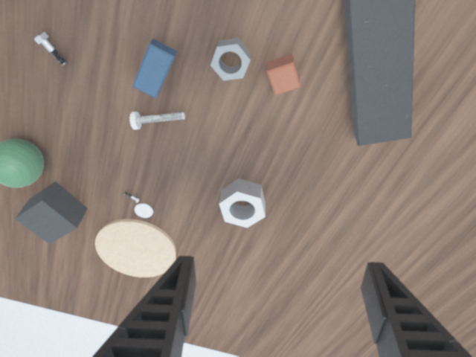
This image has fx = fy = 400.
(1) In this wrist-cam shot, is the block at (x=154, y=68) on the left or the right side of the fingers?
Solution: Left.
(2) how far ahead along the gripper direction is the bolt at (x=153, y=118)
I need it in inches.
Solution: 7.6 inches.
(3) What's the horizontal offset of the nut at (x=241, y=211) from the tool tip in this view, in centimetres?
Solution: Left: 2.0 centimetres.
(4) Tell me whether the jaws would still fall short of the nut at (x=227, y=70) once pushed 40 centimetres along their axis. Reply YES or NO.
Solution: NO.
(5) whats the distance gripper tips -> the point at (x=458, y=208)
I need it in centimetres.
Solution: 30.3 centimetres.
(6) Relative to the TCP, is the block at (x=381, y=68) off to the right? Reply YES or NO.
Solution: YES.
